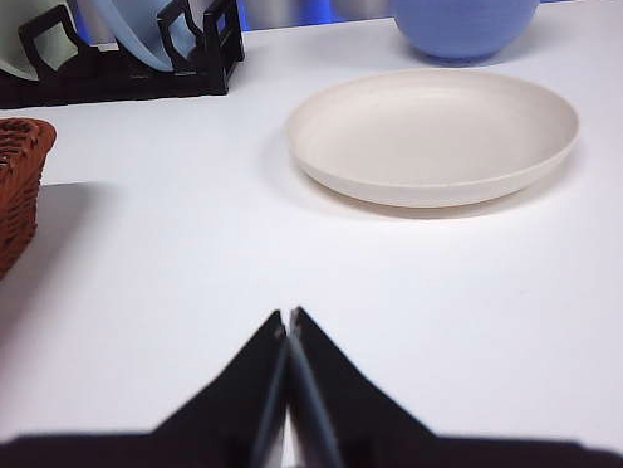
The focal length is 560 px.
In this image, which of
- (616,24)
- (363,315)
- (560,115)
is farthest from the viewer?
(616,24)

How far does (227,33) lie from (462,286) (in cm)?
41.6

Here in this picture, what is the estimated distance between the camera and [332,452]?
3.14 inches

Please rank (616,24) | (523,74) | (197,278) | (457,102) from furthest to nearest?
(616,24) > (523,74) > (457,102) > (197,278)

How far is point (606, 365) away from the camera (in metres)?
0.26

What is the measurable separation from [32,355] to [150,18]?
420 mm

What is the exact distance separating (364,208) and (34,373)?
8.50 inches

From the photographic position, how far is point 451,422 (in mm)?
239

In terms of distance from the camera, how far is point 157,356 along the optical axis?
0.28m

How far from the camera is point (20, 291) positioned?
327mm

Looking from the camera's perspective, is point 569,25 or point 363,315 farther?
point 569,25

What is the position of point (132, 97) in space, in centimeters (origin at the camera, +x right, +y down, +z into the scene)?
(-18.4, -14.0, 57.3)

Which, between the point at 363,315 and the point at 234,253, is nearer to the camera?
the point at 363,315

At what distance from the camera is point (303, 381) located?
0.10m

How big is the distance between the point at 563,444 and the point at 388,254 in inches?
10.77

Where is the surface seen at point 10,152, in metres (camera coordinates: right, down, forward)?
(-0.200, -0.054, 0.369)

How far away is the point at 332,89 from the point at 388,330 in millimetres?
254

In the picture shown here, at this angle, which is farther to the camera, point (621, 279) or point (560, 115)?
point (560, 115)

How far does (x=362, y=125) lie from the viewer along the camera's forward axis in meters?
0.46

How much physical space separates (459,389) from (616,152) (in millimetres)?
253

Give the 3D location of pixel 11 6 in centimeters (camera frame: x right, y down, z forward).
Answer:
(-32.6, -24.7, 59.9)

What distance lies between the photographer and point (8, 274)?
340 mm

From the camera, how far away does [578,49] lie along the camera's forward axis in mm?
586
